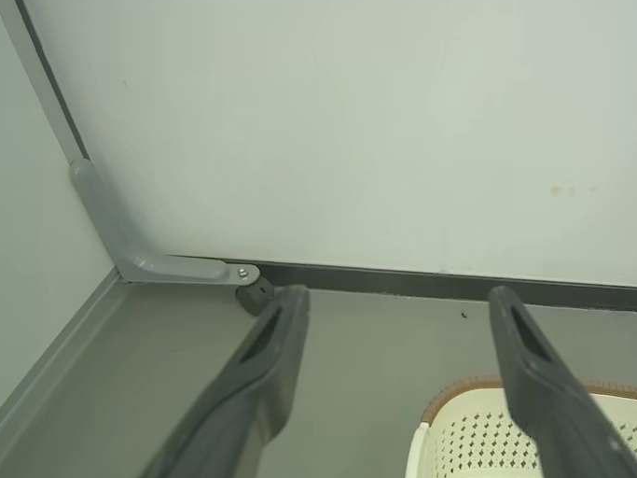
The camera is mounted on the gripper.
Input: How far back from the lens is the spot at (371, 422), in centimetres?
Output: Its depth is about 53.7 cm.
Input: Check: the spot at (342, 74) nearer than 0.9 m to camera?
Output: yes
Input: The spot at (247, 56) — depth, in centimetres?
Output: It's 55.4 cm away.
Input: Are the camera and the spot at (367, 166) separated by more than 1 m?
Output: no
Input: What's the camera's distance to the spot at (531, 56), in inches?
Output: Its depth is about 18.7 in.
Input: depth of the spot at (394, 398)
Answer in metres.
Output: Its depth is about 0.558 m.
